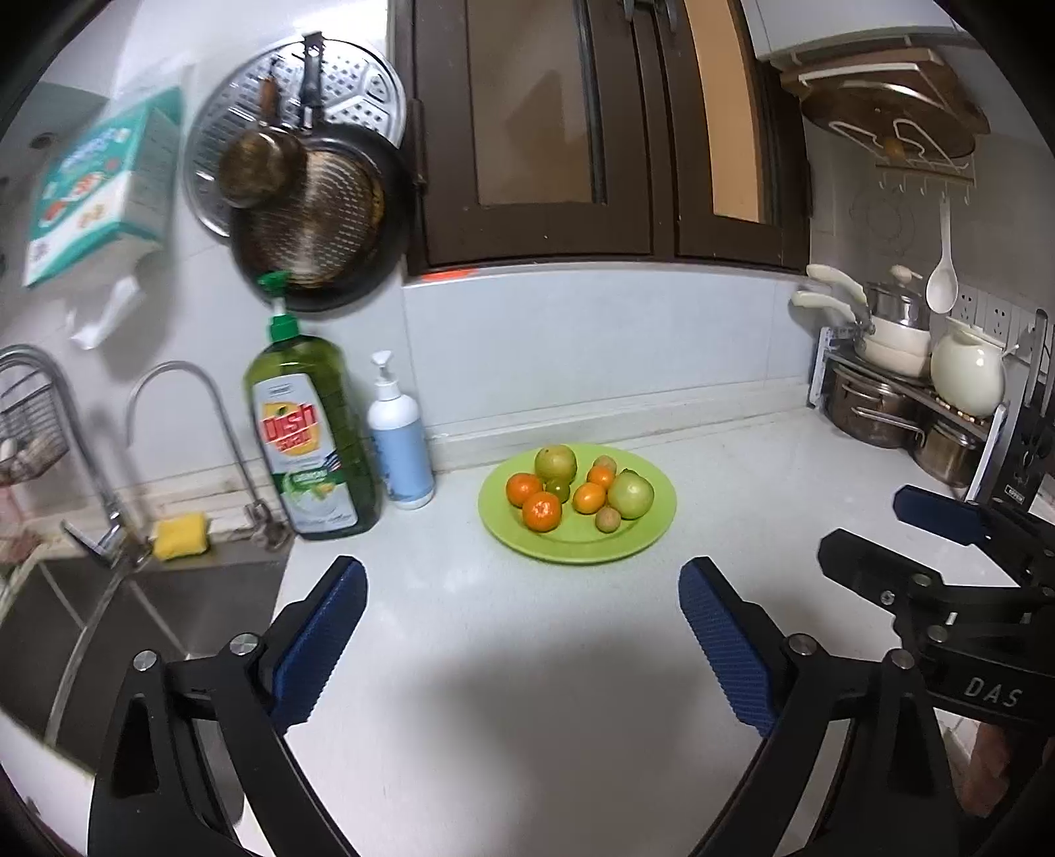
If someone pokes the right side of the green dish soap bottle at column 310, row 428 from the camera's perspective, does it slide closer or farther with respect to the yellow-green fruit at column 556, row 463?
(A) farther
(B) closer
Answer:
A
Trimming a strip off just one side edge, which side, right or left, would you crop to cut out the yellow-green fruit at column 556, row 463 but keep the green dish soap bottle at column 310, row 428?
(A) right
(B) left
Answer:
A
